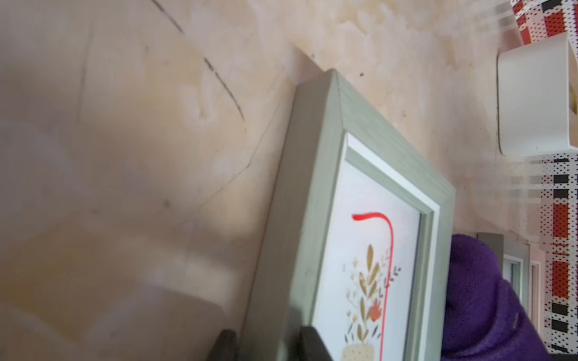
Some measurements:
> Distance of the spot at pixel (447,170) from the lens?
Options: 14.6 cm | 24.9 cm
24.9 cm
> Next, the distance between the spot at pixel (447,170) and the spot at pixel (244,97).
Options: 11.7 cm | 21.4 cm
21.4 cm
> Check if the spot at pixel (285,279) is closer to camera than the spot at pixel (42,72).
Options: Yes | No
No
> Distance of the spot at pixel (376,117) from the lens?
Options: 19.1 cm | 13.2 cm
13.2 cm
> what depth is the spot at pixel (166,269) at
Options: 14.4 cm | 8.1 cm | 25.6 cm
8.1 cm
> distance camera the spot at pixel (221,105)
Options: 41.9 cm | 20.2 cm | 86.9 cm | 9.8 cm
9.8 cm
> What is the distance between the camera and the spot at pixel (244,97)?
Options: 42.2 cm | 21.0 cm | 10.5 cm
10.5 cm
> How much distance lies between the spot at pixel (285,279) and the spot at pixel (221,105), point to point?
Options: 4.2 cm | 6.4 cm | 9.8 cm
6.4 cm
